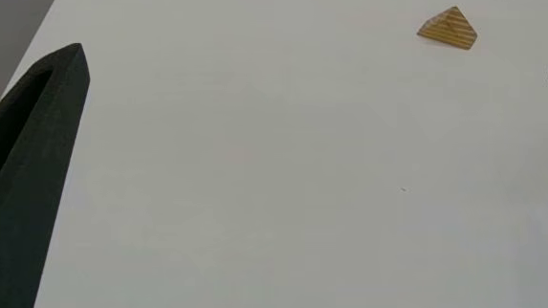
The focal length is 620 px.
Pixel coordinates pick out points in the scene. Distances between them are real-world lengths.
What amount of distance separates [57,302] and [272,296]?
0.408 feet

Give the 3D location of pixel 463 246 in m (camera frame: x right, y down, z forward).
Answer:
(0.116, 0.056, 0.385)

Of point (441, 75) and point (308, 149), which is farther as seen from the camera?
point (441, 75)

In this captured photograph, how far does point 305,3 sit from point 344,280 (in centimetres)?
29.7

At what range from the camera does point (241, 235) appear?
39.7cm

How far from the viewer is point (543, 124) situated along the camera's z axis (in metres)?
0.454

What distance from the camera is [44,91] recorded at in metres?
0.105

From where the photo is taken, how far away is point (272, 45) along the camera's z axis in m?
0.531

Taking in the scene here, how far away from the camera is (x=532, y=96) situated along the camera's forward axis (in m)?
0.476

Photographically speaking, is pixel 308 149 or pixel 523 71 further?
pixel 523 71

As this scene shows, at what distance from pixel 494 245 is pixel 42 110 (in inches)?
13.36

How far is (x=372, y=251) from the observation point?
0.385m

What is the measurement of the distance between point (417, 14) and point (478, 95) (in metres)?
0.117

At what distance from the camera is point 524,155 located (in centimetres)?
43.4

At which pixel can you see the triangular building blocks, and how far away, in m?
(449, 28), 0.537 m

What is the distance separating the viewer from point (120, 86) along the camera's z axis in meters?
0.501

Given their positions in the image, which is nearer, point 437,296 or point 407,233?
point 437,296

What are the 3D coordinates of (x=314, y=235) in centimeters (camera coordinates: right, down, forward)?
(2.5, 5.0, 39.4)
